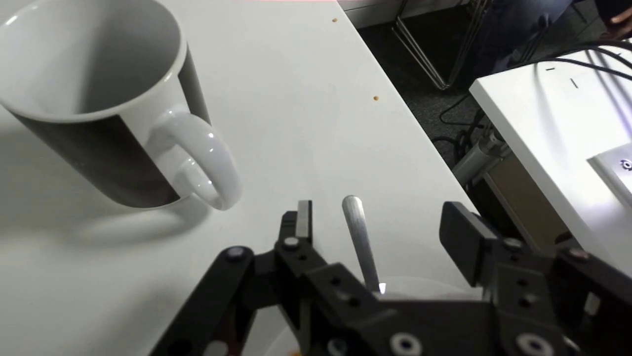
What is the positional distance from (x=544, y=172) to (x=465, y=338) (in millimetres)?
482

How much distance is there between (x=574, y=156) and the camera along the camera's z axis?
49.4 centimetres

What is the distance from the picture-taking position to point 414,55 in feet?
5.19

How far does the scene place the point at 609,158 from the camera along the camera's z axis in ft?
1.59

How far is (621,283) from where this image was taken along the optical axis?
105 millimetres

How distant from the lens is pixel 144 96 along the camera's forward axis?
0.16 metres

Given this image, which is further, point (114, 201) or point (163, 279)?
point (114, 201)

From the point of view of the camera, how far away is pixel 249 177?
257 millimetres

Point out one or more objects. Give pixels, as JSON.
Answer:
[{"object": "metal utensil handle", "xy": [362, 237]}]

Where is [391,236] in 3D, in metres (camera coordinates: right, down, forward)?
(0.052, 0.039, 0.245)

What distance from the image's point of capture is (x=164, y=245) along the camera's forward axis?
22.9cm

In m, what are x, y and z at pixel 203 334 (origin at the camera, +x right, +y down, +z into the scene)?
(-0.026, 0.035, 0.081)

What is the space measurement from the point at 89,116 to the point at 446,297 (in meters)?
0.22

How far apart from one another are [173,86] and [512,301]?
158 mm

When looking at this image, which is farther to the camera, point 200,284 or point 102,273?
point 102,273

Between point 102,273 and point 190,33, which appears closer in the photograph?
point 102,273

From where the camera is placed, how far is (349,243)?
0.24 meters

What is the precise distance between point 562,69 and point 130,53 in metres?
0.62
